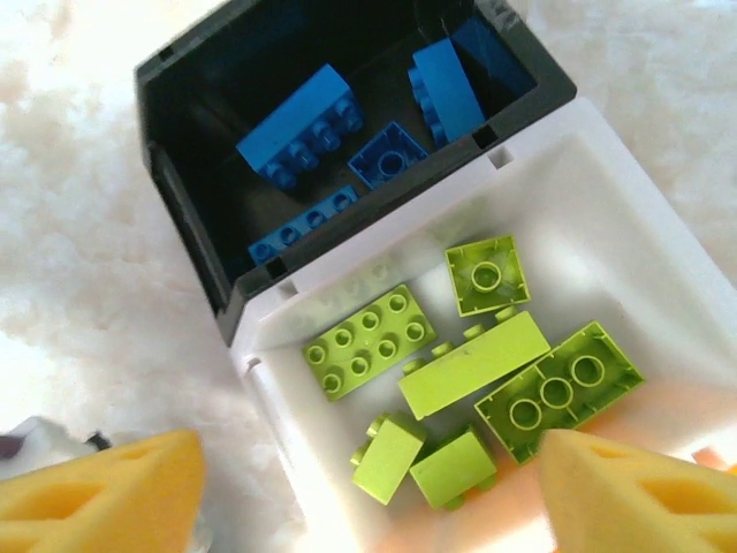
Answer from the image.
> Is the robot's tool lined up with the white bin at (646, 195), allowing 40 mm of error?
No
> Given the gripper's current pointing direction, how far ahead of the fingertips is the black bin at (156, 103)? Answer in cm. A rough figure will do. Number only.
16
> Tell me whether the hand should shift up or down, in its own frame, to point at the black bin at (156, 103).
up
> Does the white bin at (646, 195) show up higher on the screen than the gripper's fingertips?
Yes
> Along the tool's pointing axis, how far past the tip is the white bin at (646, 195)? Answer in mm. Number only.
74
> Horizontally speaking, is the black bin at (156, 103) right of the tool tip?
No
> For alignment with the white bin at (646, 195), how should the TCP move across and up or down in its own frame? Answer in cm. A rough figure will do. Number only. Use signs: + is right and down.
9, -3
